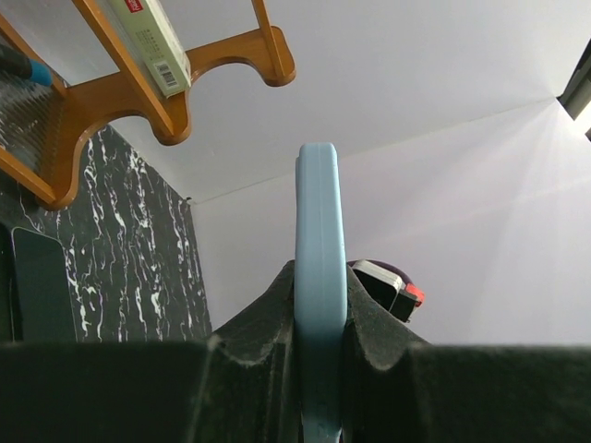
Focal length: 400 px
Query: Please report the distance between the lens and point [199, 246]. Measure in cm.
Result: ~95.2 cm
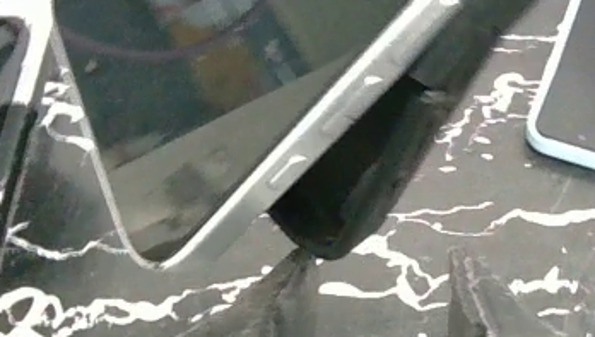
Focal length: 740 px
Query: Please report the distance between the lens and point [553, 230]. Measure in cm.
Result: ~36.6 cm
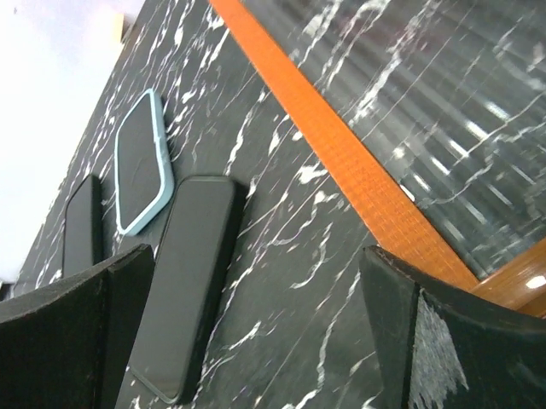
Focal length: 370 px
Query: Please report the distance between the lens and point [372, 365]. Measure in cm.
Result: ~15.7 cm
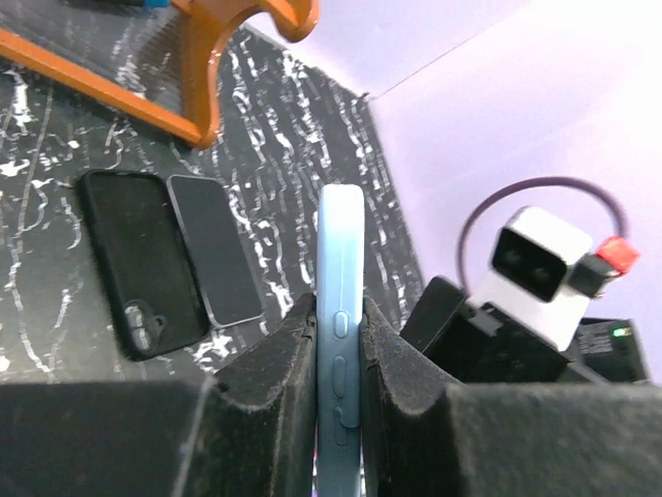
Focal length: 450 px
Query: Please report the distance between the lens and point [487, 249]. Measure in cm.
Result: ~79.8 cm
